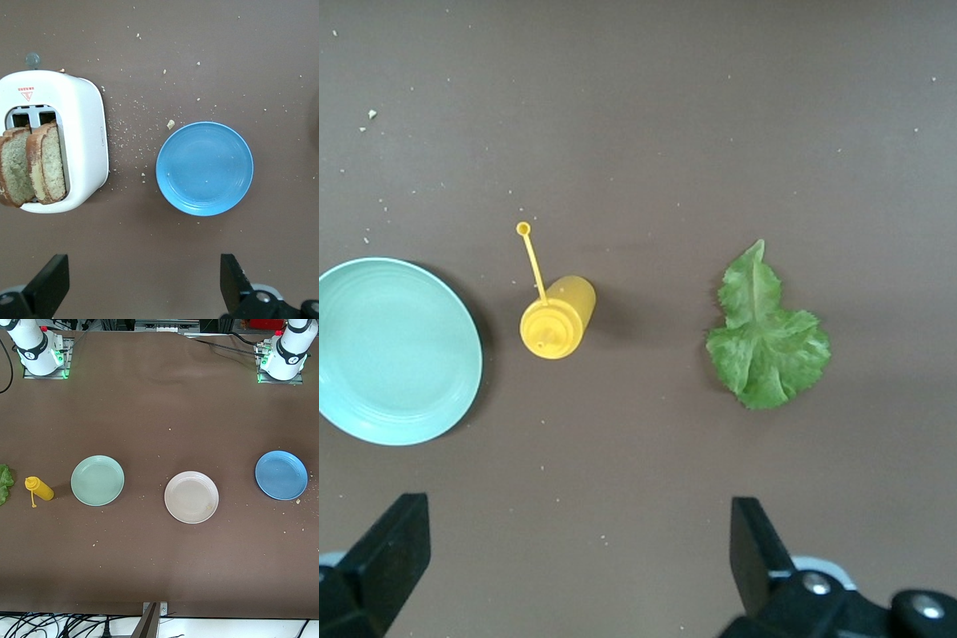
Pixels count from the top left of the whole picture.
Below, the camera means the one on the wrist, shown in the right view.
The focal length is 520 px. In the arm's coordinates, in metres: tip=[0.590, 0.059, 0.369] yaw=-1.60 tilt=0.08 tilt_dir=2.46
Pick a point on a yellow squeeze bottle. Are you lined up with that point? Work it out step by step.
Yellow squeeze bottle: pixel (555, 319)
Going straight down, the gripper lands at: (622, 315)
Gap right in the picture ≈ -0.043 m
Gap up in the picture ≈ 0.023 m
Picture right, in the arm's axes = (cos(yaw), sin(yaw)) = (cos(-1.60), sin(-1.60)) = (-0.029, -1.000)
Picture up, in the arm's axes = (-sin(yaw), cos(yaw)) = (1.000, -0.029)
Move = gap right × picture right + gap up × picture up = -0.043 × (-0.029, -1.000) + 0.023 × (1.000, -0.029) = (0.024, 0.042) m
Goal = tip + move = (0.590, 0.059) + (0.024, 0.042) = (0.614, 0.101) m
Distance to move = √(0.024² + 0.042²) = 0.048 m
Lined up (within 0.02 m)? 0.048 ≥ 0.02, so no
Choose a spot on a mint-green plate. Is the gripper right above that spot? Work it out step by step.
Mint-green plate: pixel (386, 350)
Going straight down, the gripper lands at: (622, 315)
Gap right in the picture ≈ -0.249 m
Gap up in the picture ≈ -0.035 m
Picture right, in the arm's axes = (cos(yaw), sin(yaw)) = (cos(-1.60), sin(-1.60)) = (-0.029, -1.000)
Picture up, in the arm's axes = (-sin(yaw), cos(yaw)) = (1.000, -0.029)
Move = gap right × picture right + gap up × picture up = -0.249 × (-0.029, -1.000) + (-0.035) × (1.000, -0.029) = (-0.028, 0.250) m
Goal = tip + move = (0.590, 0.059) + (-0.028, 0.250) = (0.562, 0.309) m
Distance to move = √((-0.028)² + 0.250²) = 0.252 m
Lined up (within 0.02 m)? 0.252 ≥ 0.02, so no
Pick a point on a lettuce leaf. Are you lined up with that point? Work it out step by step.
Lettuce leaf: pixel (766, 334)
Going straight down, the gripper lands at: (622, 315)
Gap right in the picture ≈ 0.146 m
Gap up in the picture ≈ -0.018 m
Picture right, in the arm's axes = (cos(yaw), sin(yaw)) = (cos(-1.60), sin(-1.60)) = (-0.029, -1.000)
Picture up, in the arm's axes = (-sin(yaw), cos(yaw)) = (1.000, -0.029)
Move = gap right × picture right + gap up × picture up = 0.146 × (-0.029, -1.000) + (-0.018) × (1.000, -0.029) = (-0.022, -0.145) m
Goal = tip + move = (0.590, 0.059) + (-0.022, -0.145) = (0.568, -0.086) m
Distance to move = √((-0.022)² + (-0.145)²) = 0.147 m
Lined up (within 0.02 m)? 0.147 ≥ 0.02, so no
